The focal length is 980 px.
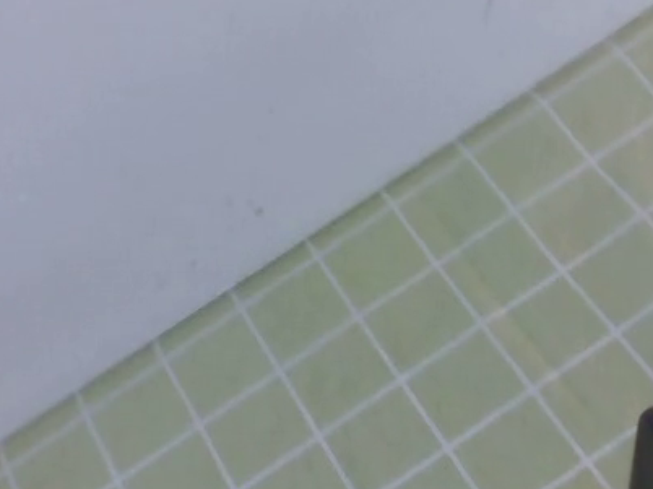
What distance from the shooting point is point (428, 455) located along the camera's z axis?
0.500 meters

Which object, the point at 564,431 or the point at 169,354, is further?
the point at 169,354

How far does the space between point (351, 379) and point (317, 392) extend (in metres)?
0.020

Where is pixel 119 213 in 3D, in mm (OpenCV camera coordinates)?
(-101, -15, 482)

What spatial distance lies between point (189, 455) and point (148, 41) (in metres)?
0.235

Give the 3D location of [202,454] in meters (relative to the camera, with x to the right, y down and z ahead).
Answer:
(-0.067, 0.113, 0.530)

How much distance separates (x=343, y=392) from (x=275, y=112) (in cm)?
15.5

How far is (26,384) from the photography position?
551 millimetres

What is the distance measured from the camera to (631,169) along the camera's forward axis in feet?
1.847

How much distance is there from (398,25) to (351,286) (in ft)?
0.508

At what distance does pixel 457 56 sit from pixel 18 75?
0.797 ft

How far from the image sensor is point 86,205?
1.525ft

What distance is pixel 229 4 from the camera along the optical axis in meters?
0.411

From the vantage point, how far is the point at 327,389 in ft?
1.747

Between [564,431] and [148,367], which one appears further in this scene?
[148,367]

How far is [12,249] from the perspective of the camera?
1.513 feet

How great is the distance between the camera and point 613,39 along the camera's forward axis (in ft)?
1.985

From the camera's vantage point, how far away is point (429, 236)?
1.859 ft

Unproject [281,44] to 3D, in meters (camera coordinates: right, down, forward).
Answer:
(-0.020, -0.091, 0.449)

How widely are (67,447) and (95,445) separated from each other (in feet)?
0.054
